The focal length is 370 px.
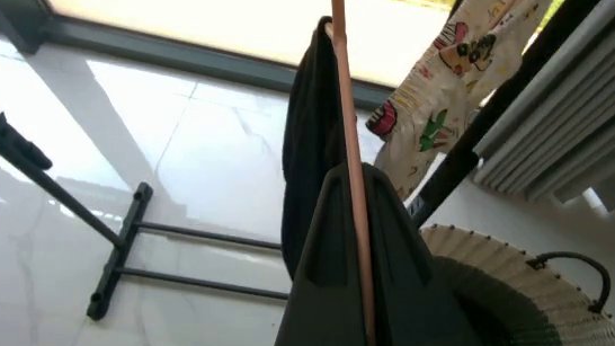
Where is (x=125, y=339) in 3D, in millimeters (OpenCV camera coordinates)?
(-423, 389, 851)

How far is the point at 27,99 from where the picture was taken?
109.0cm

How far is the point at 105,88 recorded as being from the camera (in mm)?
1138

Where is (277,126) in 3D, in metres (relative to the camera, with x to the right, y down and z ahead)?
(-0.091, -0.142, 1.138)

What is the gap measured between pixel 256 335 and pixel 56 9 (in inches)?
45.00

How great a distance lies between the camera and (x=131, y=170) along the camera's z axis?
1031mm

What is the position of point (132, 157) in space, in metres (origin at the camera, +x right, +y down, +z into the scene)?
(-0.492, -0.044, 1.048)

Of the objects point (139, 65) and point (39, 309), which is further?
point (139, 65)

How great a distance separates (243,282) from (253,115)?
49.9 centimetres

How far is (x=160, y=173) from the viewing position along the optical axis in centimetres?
103.6

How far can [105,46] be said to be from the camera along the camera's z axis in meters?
1.180

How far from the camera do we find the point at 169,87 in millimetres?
1159

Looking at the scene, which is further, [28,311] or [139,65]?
[139,65]

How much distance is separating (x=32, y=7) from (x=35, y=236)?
0.657m

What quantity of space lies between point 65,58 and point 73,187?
1.460 ft

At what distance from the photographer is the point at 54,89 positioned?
43.92 inches

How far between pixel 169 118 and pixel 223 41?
1.009 feet

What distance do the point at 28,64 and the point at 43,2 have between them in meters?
0.188

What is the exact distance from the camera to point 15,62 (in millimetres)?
1140

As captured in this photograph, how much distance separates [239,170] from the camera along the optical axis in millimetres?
1055
